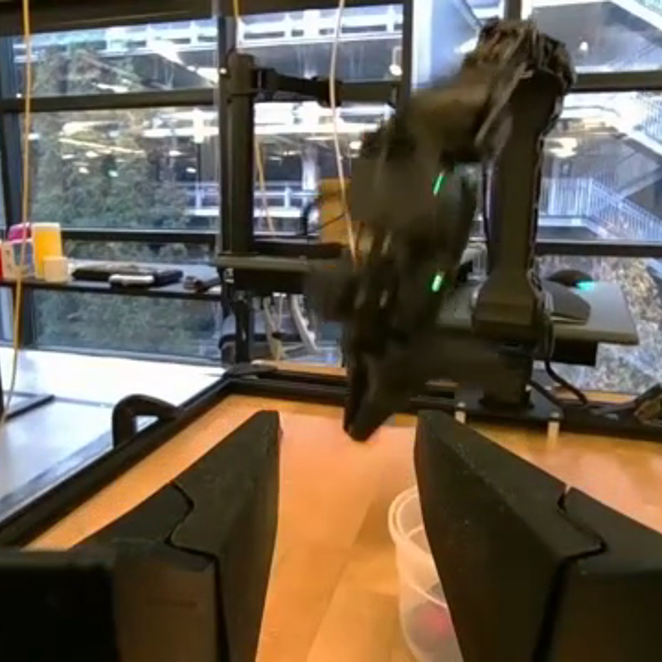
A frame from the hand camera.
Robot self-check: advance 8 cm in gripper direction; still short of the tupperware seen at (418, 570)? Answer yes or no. yes
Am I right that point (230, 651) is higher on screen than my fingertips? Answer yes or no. No.
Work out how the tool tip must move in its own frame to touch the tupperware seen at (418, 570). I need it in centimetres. Go 5.4 cm to the right, 17.2 cm down and 16.1 cm forward.
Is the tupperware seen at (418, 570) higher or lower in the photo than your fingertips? The tupperware seen at (418, 570) is lower in the photo.
